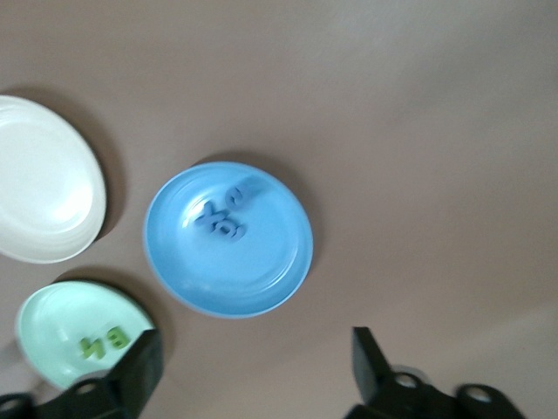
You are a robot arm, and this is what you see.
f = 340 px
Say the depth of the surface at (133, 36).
Roughly 35.5 cm from the viewpoint.
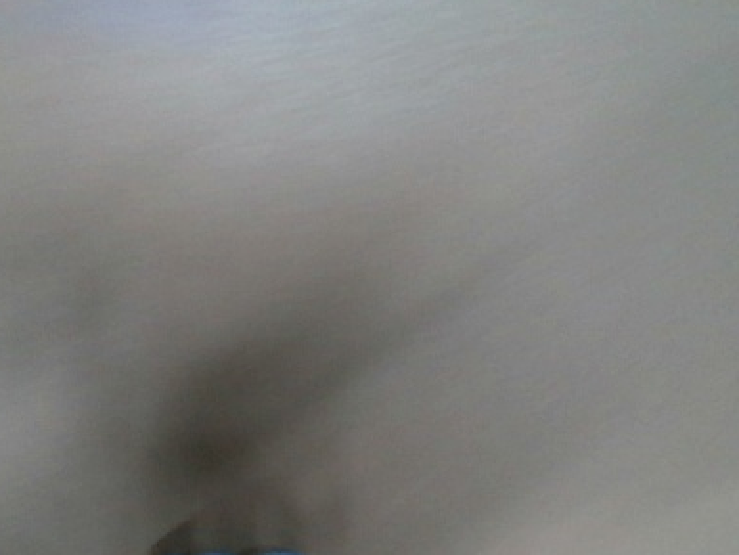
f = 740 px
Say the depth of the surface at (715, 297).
Roughly 15.8 cm from the viewpoint.
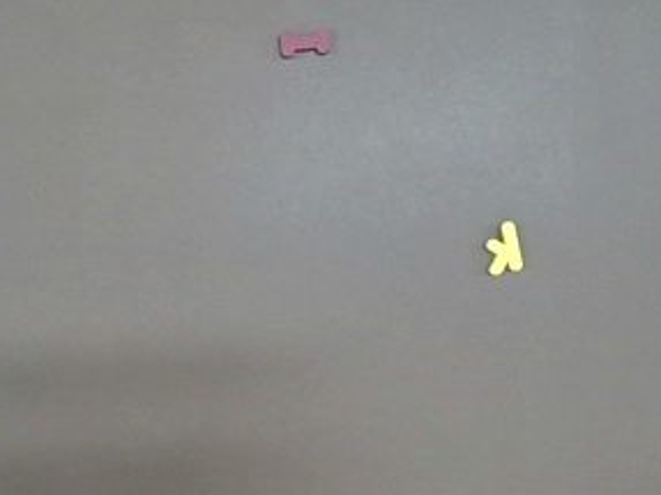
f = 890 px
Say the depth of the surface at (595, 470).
Roughly 61.7 cm from the viewpoint.
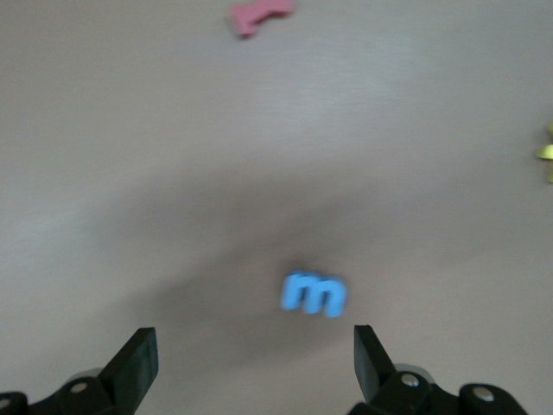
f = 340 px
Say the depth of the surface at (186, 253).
Roughly 21.4 cm from the viewpoint.
